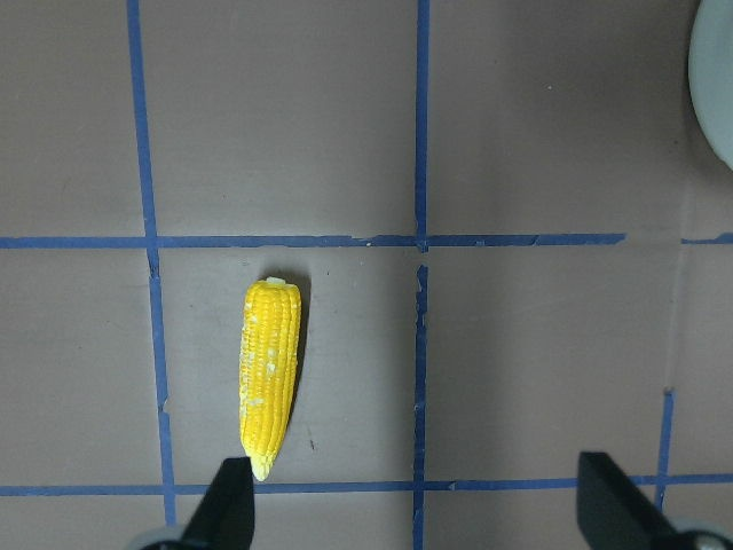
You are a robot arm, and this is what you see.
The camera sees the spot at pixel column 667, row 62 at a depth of 45.3 centimetres.
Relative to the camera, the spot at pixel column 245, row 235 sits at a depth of 46.9 centimetres.
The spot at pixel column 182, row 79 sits 44.4 centimetres from the camera.
